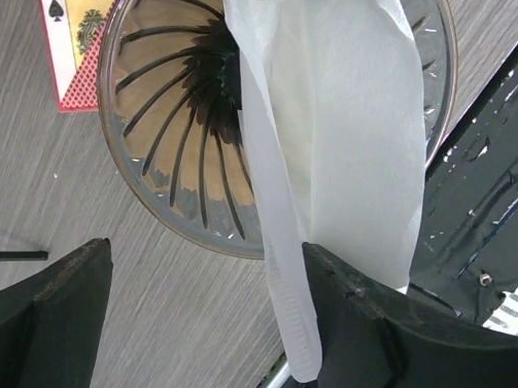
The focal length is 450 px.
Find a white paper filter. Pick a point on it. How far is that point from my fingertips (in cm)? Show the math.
Where the fingertips would meet: at (203, 248), depth ≈ 14.9 cm
White paper filter: at (331, 59), depth ≈ 12.2 cm
Forward = object depth - fingertip depth = 12.2 - 14.9 = -2.7 cm
Right of the fingertips ≈ 3.6 cm
Down from the fingertips ≈ -5.5 cm
Straight-line distance = √(forward² + right² + down²) = √((-2.7)² + 3.6² + (-5.5)²) = 7.1 cm
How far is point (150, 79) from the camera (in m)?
0.143
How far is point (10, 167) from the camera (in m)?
0.320
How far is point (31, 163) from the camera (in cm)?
31.8
